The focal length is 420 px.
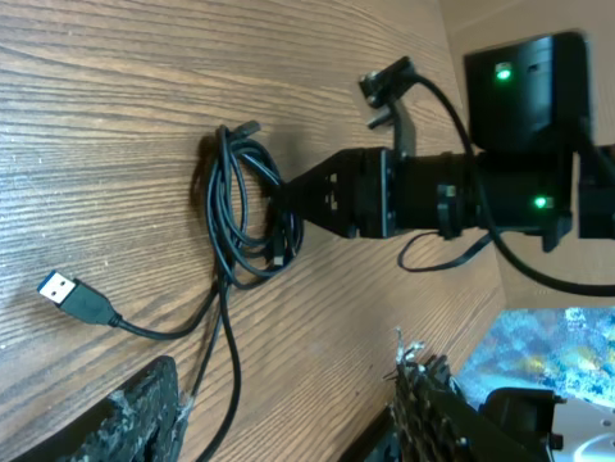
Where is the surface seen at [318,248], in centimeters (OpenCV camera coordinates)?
(1.0, 1.7, 42.0)

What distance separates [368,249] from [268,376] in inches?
8.24

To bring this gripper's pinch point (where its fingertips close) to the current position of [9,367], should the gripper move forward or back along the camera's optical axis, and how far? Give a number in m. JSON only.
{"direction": "forward", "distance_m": 0.109}

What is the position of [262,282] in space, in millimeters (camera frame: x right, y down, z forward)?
(-38, 44, 349)

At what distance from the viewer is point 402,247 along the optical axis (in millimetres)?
565

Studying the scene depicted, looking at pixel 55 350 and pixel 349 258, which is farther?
pixel 349 258

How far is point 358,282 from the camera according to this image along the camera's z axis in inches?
18.38

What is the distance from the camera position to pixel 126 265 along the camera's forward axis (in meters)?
0.26

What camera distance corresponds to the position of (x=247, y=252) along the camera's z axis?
0.34 meters

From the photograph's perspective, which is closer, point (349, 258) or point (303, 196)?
point (303, 196)

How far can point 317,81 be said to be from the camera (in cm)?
46.5

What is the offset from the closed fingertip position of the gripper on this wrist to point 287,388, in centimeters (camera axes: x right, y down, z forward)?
(-1.3, 10.1, 26.0)

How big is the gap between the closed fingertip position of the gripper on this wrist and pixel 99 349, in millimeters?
191

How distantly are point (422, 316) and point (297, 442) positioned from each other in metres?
0.28

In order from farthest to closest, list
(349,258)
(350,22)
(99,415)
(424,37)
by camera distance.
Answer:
(424,37) > (350,22) > (349,258) > (99,415)

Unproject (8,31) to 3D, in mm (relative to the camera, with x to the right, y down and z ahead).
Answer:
(-169, -113, 227)

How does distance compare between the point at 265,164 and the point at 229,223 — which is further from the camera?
the point at 265,164

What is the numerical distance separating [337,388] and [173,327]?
0.646ft

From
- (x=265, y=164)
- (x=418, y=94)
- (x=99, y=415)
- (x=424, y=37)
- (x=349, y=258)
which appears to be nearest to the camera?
(x=99, y=415)

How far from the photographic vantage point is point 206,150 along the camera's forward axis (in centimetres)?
32.7

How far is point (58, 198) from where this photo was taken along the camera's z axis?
235 millimetres

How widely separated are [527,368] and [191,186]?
89.7cm

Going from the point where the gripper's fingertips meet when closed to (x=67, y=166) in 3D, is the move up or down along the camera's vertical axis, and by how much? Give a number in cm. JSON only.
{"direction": "up", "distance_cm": 7.2}

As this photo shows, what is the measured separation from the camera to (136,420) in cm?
6.9

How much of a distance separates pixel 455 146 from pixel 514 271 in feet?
0.98

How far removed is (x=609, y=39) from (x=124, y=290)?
2.839 ft

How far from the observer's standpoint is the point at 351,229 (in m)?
0.31
